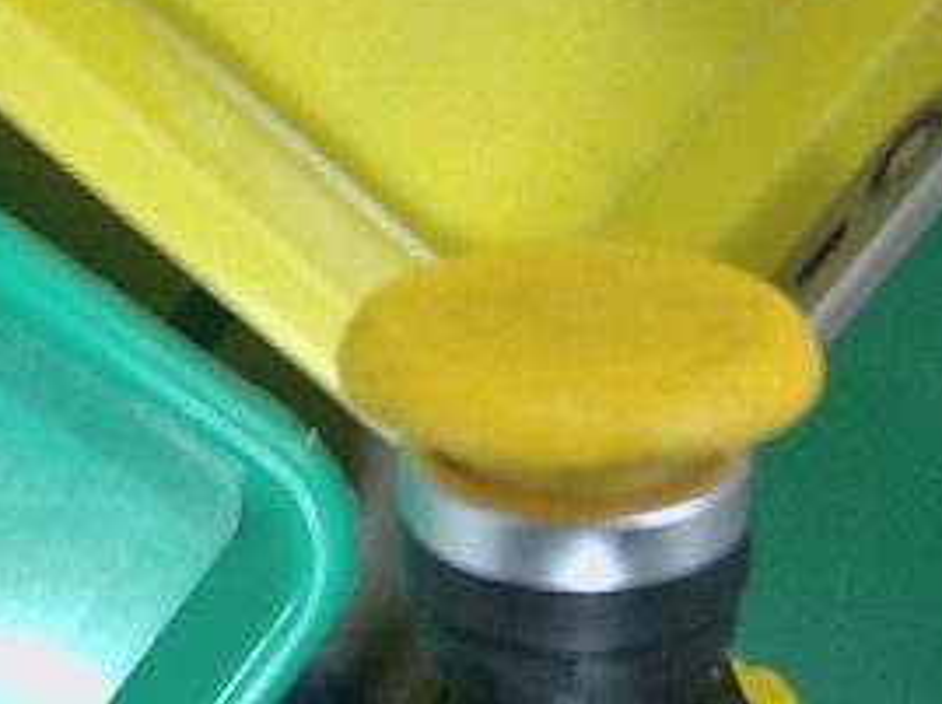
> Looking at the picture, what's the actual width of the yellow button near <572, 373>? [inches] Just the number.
1.5
